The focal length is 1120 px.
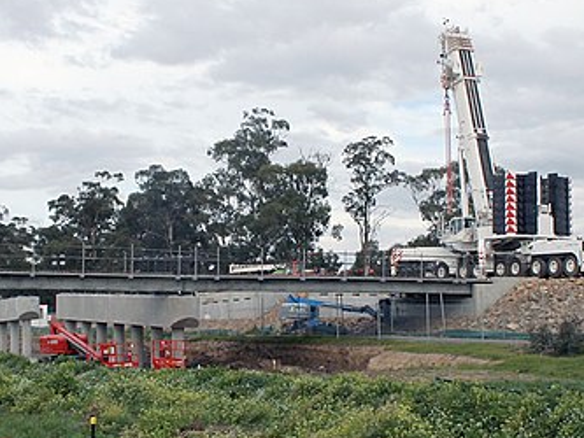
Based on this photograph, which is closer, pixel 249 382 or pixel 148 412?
pixel 148 412

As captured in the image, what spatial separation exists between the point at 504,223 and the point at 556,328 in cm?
1159

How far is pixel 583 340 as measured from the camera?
43.5 m

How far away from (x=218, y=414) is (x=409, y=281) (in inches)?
1361

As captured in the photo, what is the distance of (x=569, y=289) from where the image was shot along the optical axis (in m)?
57.1

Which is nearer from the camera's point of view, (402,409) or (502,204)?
(402,409)

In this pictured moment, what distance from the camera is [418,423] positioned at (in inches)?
829

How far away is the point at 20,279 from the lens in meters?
50.3

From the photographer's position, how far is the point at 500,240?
61.0 m

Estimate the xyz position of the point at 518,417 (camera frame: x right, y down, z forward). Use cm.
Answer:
(447, 395, 2231)

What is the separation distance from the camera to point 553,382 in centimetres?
3084

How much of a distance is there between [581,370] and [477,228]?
25801 millimetres

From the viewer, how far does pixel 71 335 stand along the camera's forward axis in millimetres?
59101

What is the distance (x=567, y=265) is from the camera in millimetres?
59488

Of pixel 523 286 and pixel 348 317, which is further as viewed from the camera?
pixel 348 317

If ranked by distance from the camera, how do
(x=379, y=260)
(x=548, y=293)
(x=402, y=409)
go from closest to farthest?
(x=402, y=409)
(x=548, y=293)
(x=379, y=260)

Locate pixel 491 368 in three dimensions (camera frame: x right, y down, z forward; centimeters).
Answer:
(730, 550, 4120)

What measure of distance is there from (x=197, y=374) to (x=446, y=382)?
1148 centimetres

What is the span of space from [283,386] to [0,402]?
8040mm

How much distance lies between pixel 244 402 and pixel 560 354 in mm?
18256

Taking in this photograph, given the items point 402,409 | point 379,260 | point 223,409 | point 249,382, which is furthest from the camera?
point 379,260

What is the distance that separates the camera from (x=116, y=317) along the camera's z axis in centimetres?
5967

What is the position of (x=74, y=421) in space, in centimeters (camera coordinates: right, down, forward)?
(-480, 447, 2433)
